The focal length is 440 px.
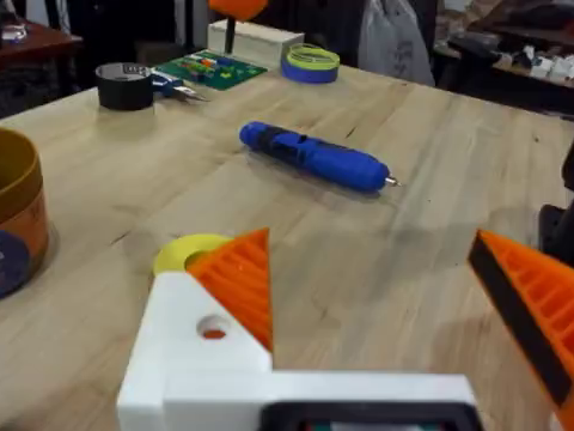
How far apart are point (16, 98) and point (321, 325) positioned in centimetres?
317.8

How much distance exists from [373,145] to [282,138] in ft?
0.55

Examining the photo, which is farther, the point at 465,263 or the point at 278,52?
the point at 278,52

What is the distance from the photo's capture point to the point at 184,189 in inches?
20.15

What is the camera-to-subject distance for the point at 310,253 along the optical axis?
44.1 centimetres

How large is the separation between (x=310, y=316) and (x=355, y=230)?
14.1 centimetres

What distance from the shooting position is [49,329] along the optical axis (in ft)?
1.08

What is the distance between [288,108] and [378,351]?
1.655 ft

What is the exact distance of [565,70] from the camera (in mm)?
1542

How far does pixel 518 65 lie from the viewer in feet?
5.24

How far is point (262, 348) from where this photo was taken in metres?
0.13

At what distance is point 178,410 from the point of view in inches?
3.96

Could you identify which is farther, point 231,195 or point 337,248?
point 231,195

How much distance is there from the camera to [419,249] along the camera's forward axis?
0.47 meters

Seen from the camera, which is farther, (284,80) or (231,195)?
(284,80)

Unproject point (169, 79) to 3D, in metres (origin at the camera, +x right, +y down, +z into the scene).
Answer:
(-0.202, -0.232, 0.741)

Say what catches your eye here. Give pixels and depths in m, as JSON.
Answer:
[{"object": "table", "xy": [368, 287], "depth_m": 0.410}]

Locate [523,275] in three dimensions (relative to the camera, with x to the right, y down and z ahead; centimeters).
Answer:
(9.3, 2.4, 17.5)
